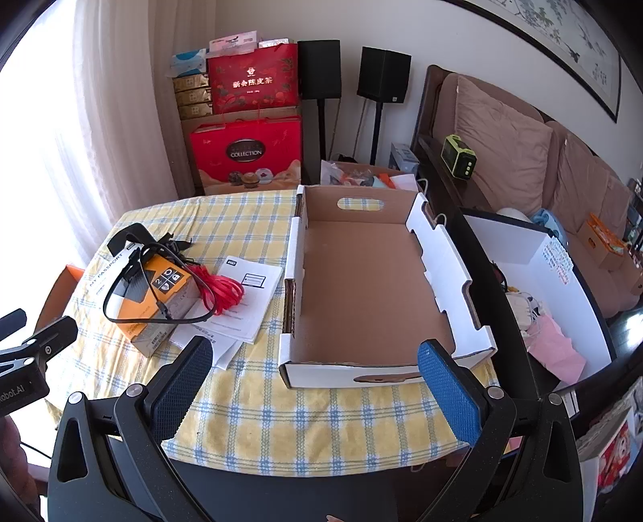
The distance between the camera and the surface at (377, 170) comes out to 0.798 m.
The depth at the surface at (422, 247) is 0.317 m.
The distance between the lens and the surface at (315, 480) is 0.151 m.
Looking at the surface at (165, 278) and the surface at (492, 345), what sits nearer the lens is the surface at (492, 345).
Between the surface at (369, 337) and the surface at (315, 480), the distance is 0.150 m.
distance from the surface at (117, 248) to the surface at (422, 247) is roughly 0.428 m
